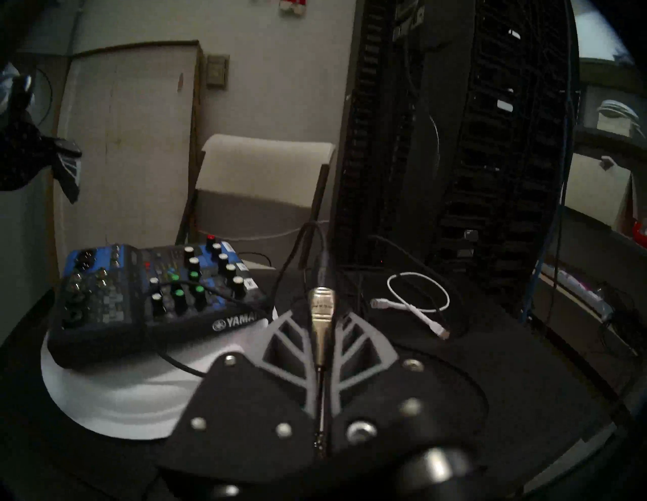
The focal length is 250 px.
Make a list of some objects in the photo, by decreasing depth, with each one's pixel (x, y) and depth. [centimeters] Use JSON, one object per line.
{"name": "wall light switch", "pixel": [217, 71], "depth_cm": 88.4}
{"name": "white folding chair", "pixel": [252, 194], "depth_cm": 83.2}
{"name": "beige wooden panel", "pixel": [128, 111], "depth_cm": 78.1}
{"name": "black server rack", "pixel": [466, 157], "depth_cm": 37.6}
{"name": "blue black audio mixer", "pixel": [107, 296], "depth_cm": 18.5}
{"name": "white round plate", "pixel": [144, 397], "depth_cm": 16.2}

